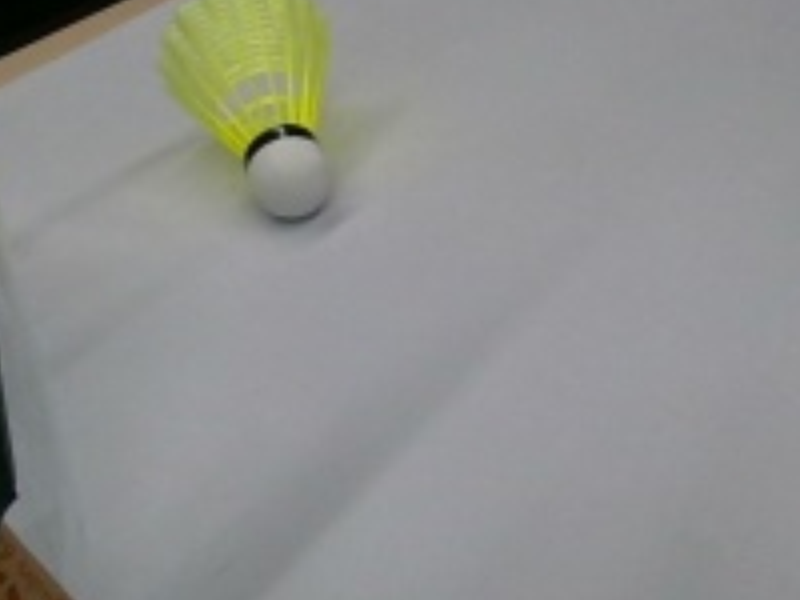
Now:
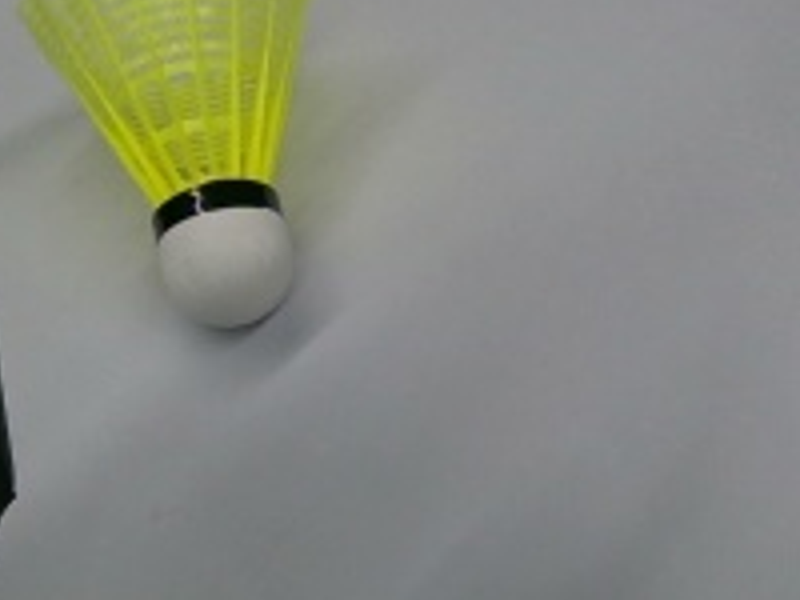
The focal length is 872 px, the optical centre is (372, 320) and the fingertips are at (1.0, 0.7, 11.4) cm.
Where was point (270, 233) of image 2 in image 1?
[315, 153]
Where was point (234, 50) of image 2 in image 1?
[289, 61]
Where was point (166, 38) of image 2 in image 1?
[250, 54]
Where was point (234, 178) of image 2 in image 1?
[291, 123]
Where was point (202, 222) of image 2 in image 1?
[272, 146]
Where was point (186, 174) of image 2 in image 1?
[263, 125]
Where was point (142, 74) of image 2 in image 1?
[236, 76]
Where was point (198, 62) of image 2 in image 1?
[268, 67]
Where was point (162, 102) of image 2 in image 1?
[249, 89]
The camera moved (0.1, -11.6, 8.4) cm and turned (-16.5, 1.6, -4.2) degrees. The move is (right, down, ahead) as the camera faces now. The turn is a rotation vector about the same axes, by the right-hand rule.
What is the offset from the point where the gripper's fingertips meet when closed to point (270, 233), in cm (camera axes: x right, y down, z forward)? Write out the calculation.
In image 1: (315, 153)
Lens distortion: small
Corrected for the turn = (315, 153) rotated by (16.5, -1.6, 4.2) degrees = (307, -137)
Disparity in y = -137 - 233 = -370 px
Pixels from centre = -137 - 320 = -457 px
Depth = (focal length * move down - pixels from centre * move ahead) / disparity = (872 * (-11.6) - (-457) * 8.4) / (-370) = (-10115.2 - (-3838.8)) / (-370) = -6276.4 / (-370) = 17.0 cm
Right of the camera = (x - centre x) * depth / focal length = (270 - 372) * 17.0 / 872 = -2.0 cm
Down from the camera = (y - centre y) * depth / focal length = (233 - 320) * 17.0 / 872 = -1.7 cm
From the fingertips = (right, down, depth) - fingertips = (-2.0, -1.7, 17.0) - (1.0, 0.7, 11.4) = (-3.0, -2.4, 5.6) cm
If I closed now, would that point be between the fingertips? no
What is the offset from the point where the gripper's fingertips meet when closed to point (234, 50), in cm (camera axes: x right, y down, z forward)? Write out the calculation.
In image 1: (289, 61)
Lens distortion: small
Corrected for the turn = (289, 61) rotated by (16.5, -1.6, 4.2) degrees = (283, -256)
Disparity in y = -256 - 50 = -306 px
Pixels from centre = -256 - 320 = -576 px
Depth = (focal length * move down - pixels from centre * move ahead) / disparity = (872 * (-11.6) - (-576) * 8.4) / (-306) = (-10115.2 - (-4838.4)) / (-306) = -5276.8 / (-306) = 17.2 cm
Right of the camera = (x - centre x) * depth / focal length = (234 - 372) * 17.2 / 872 = -2.7 cm
Down from the camera = (y - centre y) * depth / focal length = (50 - 320) * 17.2 / 872 = -5.3 cm
From the fingertips = (right, down, depth) - fingertips = (-2.7, -5.3, 17.2) - (1.0, 0.7, 11.4) = (-3.7, -6.0, 5.8) cm
If I closed now, would that point be between the fingertips? no
